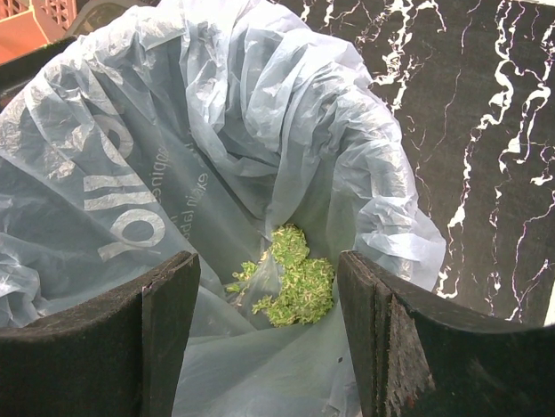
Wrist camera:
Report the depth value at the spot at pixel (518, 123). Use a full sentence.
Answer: The camera sees the spot at pixel (518, 123) at a depth of 41.7 cm.
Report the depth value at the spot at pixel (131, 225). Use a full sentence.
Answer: The camera sees the spot at pixel (131, 225) at a depth of 26.1 cm.
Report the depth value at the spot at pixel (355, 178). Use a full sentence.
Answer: The camera sees the spot at pixel (355, 178) at a depth of 17.9 cm.
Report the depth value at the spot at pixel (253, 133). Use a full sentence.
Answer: The camera sees the spot at pixel (253, 133) at a depth of 21.7 cm.
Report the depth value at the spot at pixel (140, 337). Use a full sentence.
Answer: The camera sees the spot at pixel (140, 337) at a depth of 9.8 cm.
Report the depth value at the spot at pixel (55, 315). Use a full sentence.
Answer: The camera sees the spot at pixel (55, 315) at a depth of 8.6 cm.
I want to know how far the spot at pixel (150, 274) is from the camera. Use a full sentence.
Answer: The spot at pixel (150, 274) has a depth from the camera of 11.7 cm.
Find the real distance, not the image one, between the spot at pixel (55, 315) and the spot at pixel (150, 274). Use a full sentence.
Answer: The spot at pixel (150, 274) lies at a distance from the spot at pixel (55, 315) of about 3.3 cm.
